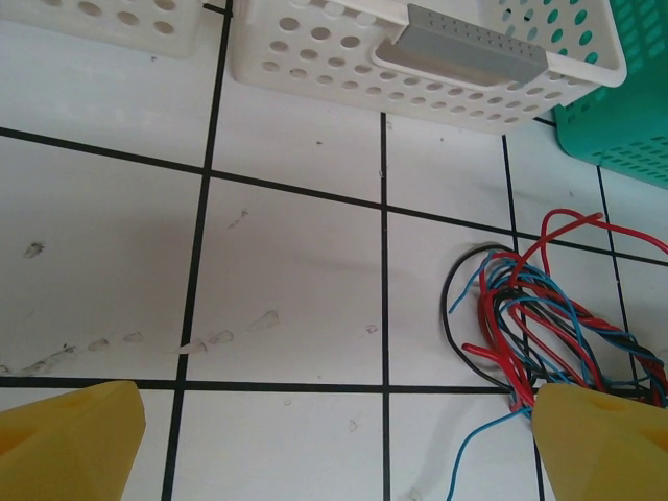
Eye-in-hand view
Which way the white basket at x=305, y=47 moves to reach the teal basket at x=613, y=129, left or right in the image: right.
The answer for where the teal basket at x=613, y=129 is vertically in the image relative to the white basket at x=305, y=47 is down.
